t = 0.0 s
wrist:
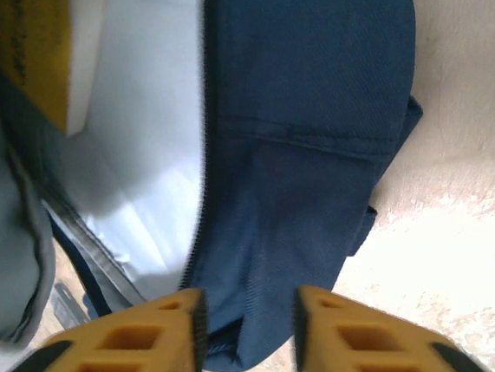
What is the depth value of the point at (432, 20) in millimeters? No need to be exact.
125 millimetres
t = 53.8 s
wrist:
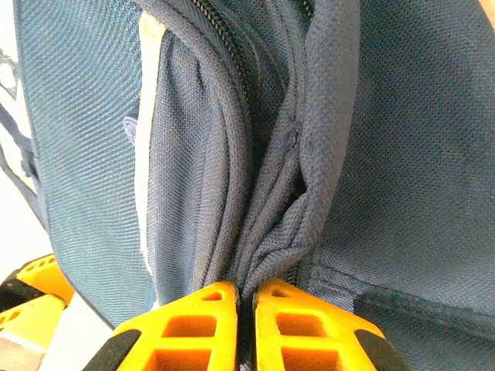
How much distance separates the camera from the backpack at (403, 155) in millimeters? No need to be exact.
96 millimetres
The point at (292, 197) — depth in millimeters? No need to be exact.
84 millimetres
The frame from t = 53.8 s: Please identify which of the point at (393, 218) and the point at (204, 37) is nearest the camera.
the point at (204, 37)
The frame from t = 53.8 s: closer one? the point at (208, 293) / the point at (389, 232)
the point at (208, 293)
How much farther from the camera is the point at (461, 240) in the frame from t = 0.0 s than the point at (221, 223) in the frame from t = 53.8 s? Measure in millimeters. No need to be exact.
52 millimetres
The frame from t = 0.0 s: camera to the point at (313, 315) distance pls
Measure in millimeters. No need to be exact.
74 millimetres
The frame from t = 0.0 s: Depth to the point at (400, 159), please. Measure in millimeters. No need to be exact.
146 millimetres
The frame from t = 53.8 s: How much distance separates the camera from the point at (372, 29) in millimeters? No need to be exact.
89 millimetres
